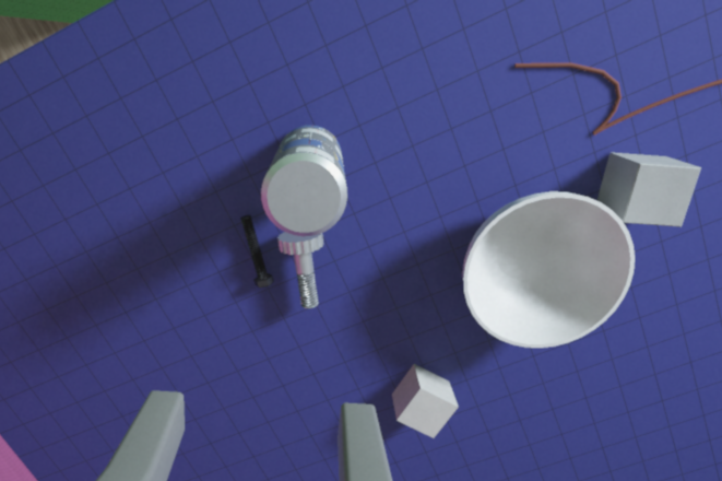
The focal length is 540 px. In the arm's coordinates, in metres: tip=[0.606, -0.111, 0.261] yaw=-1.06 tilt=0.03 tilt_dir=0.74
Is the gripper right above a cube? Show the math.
Cube: at (648, 188)
Where the gripper would land: (296, 215)
Error right in the picture ≈ 0.262 m
Error up in the picture ≈ 0.014 m
Picture right, in the arm's axes = (cos(yaw), sin(yaw)) = (cos(-1.06), sin(-1.06)) = (0.489, -0.872)
Picture up, in the arm's axes = (-sin(yaw), cos(yaw)) = (0.872, 0.489)
Move = error right * picture right + error up * picture up = 0.262 * (0.489, -0.872) + 0.014 * (0.872, 0.489) = (0.140, -0.222) m
Goal = tip + move = (0.606, -0.111) + (0.140, -0.222) = (0.746, -0.333) m
Length of the move = sqrt(0.140^2 + (-0.222)^2) = 0.262 m
Lined up (within 0.02 m)? 0.262 >= 0.02, so no
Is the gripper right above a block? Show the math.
Block: at (424, 401)
Where the gripper would land: (296, 215)
Error right in the picture ≈ 0.121 m
Error up in the picture ≈ -0.196 m
Picture right, in the arm's axes = (cos(yaw), sin(yaw)) = (cos(-1.06), sin(-1.06)) = (0.489, -0.872)
Picture up, in the arm's axes = (-sin(yaw), cos(yaw)) = (0.872, 0.489)
Move = error right * picture right + error up * picture up = 0.121 * (0.489, -0.872) + (-0.196) * (0.872, 0.489) = (-0.112, -0.201) m
Goal = tip + move = (0.606, -0.111) + (-0.112, -0.201) = (0.494, -0.312) m
Length of the move = sqrt((-0.112)^2 + (-0.201)^2) = 0.230 m
Lined up (within 0.02 m)? 0.230 >= 0.02, so no
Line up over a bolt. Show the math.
Bolt: at (303, 264)
Where the gripper would land: (296, 215)
Error right in the picture ≈ 0.004 m
Error up in the picture ≈ -0.075 m
Picture right, in the arm's axes = (cos(yaw), sin(yaw)) = (cos(-1.06), sin(-1.06)) = (0.489, -0.872)
Picture up, in the arm's axes = (-sin(yaw), cos(yaw)) = (0.872, 0.489)
Move = error right * picture right + error up * picture up = 0.004 * (0.489, -0.872) + (-0.075) * (0.872, 0.489) = (-0.063, -0.040) m
Goal = tip + move = (0.606, -0.111) + (-0.063, -0.040) = (0.543, -0.151) m
Length of the move = sqrt((-0.063)^2 + (-0.040)^2) = 0.075 m
Lined up already (within 0.02 m)? 0.075 >= 0.02, so no
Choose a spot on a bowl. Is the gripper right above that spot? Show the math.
Bowl: at (547, 269)
Where the gripper would land: (296, 215)
Error right in the picture ≈ 0.221 m
Error up in the picture ≈ -0.074 m
Picture right, in the arm's axes = (cos(yaw), sin(yaw)) = (cos(-1.06), sin(-1.06)) = (0.489, -0.872)
Picture up, in the arm's axes = (-sin(yaw), cos(yaw)) = (0.872, 0.489)
Move = error right * picture right + error up * picture up = 0.221 * (0.489, -0.872) + (-0.074) * (0.872, 0.489) = (0.044, -0.229) m
Goal = tip + move = (0.606, -0.111) + (0.044, -0.229) = (0.650, -0.340) m
Length of the move = sqrt(0.044^2 + (-0.229)^2) = 0.233 m
Lined up (within 0.02 m)? 0.233 >= 0.02, so no
